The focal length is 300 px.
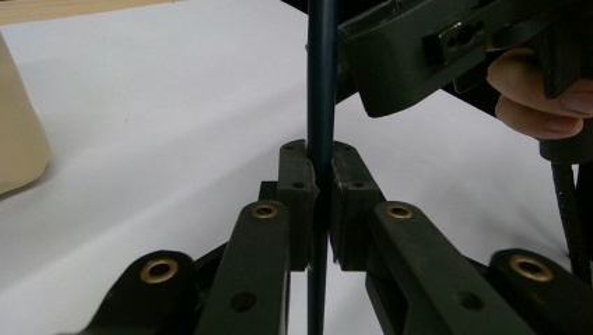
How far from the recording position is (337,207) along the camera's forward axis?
0.084 metres

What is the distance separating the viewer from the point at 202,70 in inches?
11.91

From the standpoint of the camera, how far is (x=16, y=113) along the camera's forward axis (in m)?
0.144

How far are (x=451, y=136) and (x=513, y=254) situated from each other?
0.316 metres

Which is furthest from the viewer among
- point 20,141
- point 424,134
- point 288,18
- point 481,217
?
point 288,18

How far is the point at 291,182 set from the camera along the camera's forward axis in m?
0.084

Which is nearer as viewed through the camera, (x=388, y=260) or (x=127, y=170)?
(x=388, y=260)

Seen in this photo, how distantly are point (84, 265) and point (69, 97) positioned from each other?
0.146m

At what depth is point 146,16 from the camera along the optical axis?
1.141ft

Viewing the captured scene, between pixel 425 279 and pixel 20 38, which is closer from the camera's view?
pixel 425 279

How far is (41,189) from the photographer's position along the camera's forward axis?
17.6cm

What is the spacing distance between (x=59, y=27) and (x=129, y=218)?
0.782 ft

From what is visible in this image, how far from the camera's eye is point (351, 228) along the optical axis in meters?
0.081

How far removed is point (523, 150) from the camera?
1.205 ft

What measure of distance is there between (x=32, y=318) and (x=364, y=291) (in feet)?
0.550

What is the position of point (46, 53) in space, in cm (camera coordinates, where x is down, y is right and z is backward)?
(-9.8, -21.4, -25.9)

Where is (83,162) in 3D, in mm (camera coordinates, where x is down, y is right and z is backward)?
(-3, -138, -195)

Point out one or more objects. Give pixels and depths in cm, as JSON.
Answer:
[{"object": "dark handle", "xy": [322, 84], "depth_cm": 8.9}]
